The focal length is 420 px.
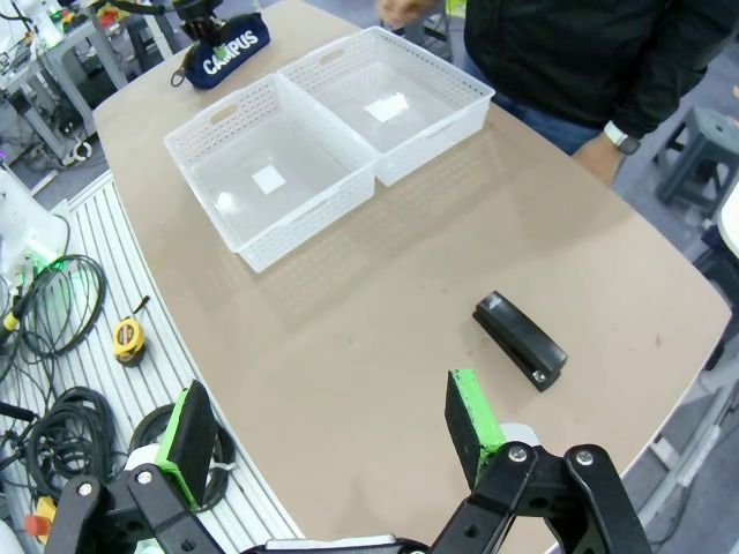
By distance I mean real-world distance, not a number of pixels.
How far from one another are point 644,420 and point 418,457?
0.27m

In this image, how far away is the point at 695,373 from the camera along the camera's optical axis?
40.0cm

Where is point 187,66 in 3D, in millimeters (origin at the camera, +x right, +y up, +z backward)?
(-359, 431, -688)

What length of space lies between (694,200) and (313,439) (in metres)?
2.02

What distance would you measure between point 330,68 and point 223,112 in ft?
0.67

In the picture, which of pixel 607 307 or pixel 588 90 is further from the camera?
pixel 588 90

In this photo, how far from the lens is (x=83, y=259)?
741 millimetres

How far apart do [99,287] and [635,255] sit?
922mm

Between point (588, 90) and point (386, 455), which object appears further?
point (588, 90)

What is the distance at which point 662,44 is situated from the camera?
404mm

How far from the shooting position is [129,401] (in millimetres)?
612

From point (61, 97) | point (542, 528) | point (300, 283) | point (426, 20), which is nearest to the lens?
point (542, 528)

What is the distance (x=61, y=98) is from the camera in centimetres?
201.2

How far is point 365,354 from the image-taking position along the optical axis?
1.517ft

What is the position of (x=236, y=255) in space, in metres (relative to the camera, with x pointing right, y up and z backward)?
(-0.181, 0.040, -0.543)

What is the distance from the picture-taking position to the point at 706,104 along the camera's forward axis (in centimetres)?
179.5

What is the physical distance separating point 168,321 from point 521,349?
0.57 meters

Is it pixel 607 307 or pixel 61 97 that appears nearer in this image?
pixel 607 307

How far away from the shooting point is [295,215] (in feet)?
1.54

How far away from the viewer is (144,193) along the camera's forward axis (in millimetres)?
623

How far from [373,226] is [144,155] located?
47.2cm

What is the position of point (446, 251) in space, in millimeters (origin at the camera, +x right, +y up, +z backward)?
(94, 43, -513)

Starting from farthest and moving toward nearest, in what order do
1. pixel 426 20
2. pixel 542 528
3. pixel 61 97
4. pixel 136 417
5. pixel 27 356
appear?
pixel 61 97 → pixel 426 20 → pixel 27 356 → pixel 136 417 → pixel 542 528
